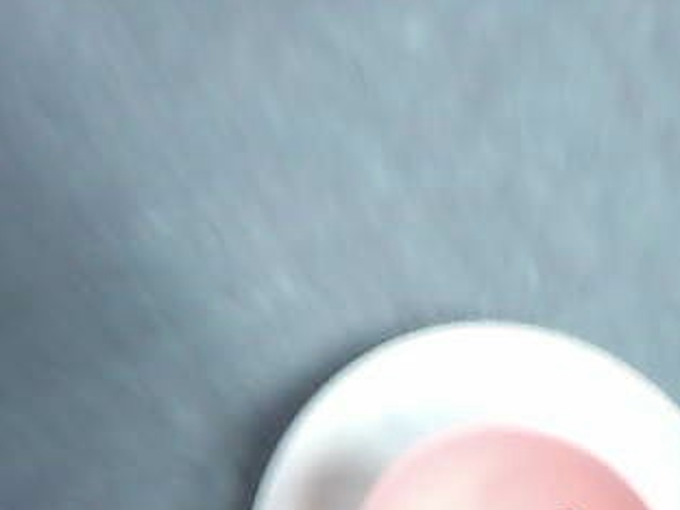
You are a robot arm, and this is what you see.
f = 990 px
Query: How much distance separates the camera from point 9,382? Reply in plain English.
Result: 38.2 cm from the camera.
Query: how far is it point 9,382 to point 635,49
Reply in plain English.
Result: The distance is about 35.8 cm.
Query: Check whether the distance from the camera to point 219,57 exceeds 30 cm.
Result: Yes
